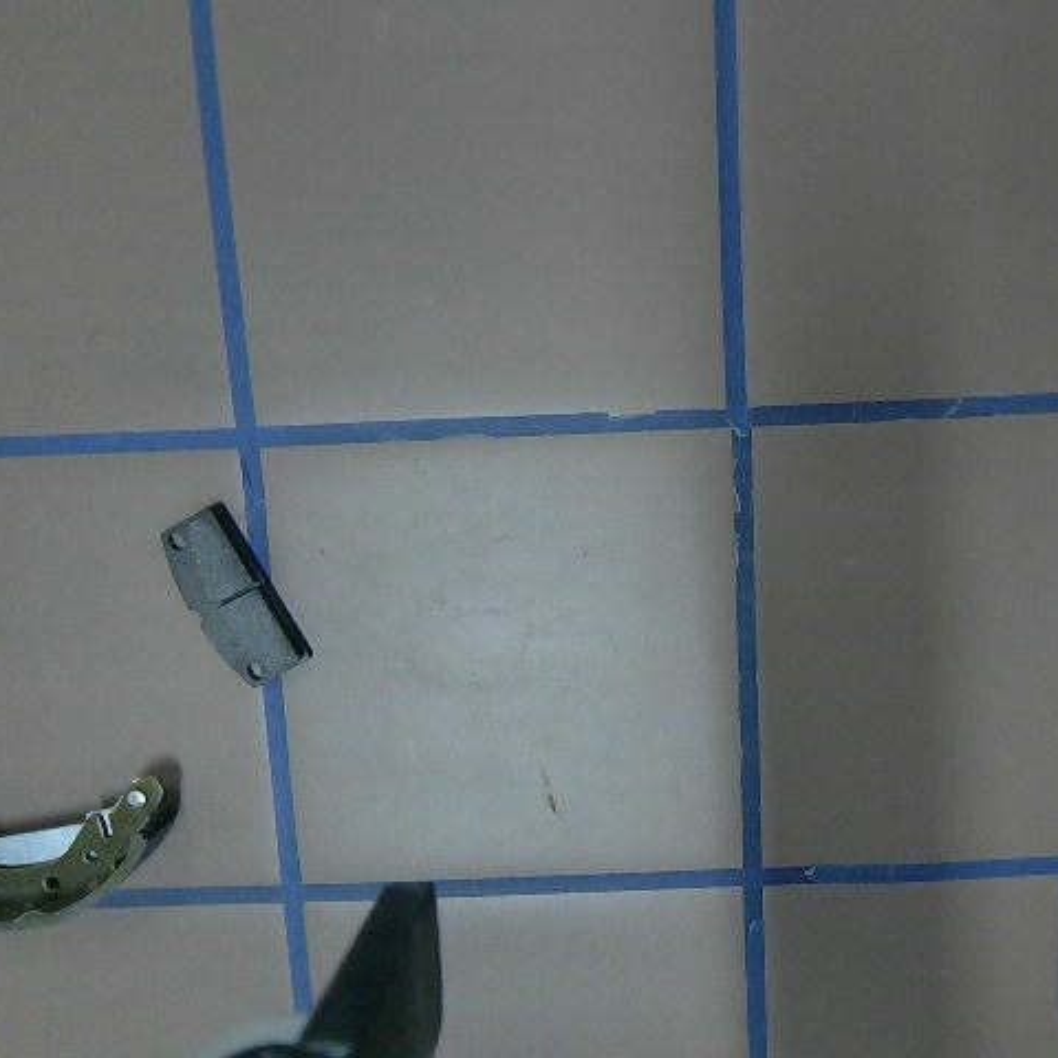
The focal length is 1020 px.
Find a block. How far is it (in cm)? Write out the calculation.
Location: (232, 598)
Endpoints: (185, 519), (281, 676)
Size in pixels = √((281 - 185)² + (676 - 519)²) = 184 px
Physical size ≈ 8.9 cm
Distance from the camera = focal length · physical size / size in pixels = 1020 · 8.9 / 184 = 49.3 cm
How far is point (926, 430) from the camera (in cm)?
49.7
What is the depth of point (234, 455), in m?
0.501
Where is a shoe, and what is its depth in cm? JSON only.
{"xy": [54, 862], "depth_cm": 51.3}
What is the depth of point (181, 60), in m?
0.472
